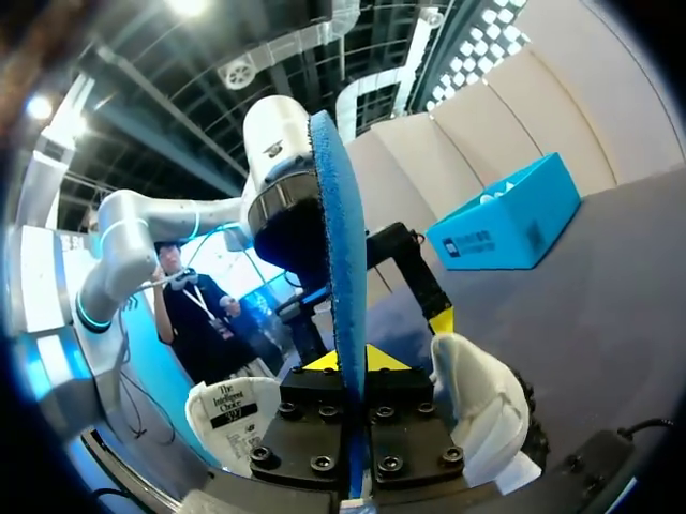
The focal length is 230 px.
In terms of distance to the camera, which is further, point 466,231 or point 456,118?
point 456,118

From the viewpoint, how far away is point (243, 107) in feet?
11.81

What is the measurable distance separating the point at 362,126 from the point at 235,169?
11.951 feet

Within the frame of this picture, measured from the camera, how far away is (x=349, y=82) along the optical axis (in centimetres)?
397.2

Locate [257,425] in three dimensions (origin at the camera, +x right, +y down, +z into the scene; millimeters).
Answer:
(-67, 108, 110)

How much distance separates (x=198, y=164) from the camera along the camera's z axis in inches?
145.66

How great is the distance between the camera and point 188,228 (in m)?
0.42

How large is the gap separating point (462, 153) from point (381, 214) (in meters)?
1.14

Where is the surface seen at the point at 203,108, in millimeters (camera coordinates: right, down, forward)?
(-3034, -3036, 2831)

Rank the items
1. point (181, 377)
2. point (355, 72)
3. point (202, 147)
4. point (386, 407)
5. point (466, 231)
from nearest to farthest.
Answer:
1. point (386, 407)
2. point (466, 231)
3. point (181, 377)
4. point (202, 147)
5. point (355, 72)

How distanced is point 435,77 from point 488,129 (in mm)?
4243

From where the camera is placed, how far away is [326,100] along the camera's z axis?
4457mm

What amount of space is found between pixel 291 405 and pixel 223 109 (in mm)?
5346

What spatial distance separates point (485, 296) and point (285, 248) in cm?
35.7

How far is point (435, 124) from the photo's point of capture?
6.395 ft

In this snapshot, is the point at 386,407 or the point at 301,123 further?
the point at 301,123

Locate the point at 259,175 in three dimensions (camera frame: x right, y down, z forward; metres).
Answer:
(-0.094, -0.085, 0.190)

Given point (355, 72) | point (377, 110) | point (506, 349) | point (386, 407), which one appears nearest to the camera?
point (386, 407)

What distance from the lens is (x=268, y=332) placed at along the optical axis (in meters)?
2.00

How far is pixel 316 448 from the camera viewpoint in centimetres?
4.9

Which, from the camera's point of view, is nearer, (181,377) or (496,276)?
(496,276)

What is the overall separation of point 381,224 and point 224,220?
1481 millimetres

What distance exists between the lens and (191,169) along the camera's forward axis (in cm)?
351.0
